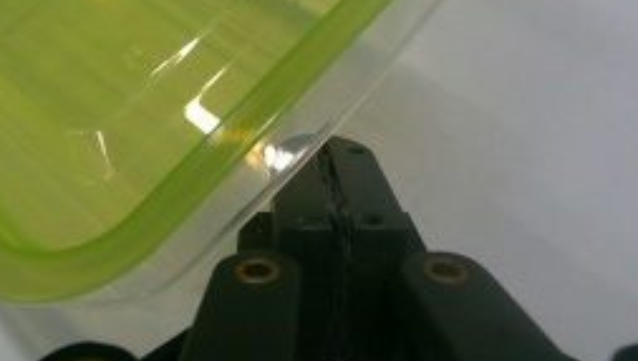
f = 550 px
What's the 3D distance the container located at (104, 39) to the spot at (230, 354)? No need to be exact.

0.14 m

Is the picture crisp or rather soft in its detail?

Rather soft

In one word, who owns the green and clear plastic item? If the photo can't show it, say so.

Unknown

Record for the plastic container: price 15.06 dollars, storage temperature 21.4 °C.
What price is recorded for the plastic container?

15.06 dollars

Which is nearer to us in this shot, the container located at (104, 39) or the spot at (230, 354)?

The spot at (230, 354)

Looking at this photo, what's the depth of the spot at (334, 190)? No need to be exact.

0.09 m

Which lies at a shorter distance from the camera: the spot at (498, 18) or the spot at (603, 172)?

The spot at (603, 172)

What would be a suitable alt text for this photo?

A black robotic gripper with its jaws closed sits beside a clear and green plastic container on a pale surface.

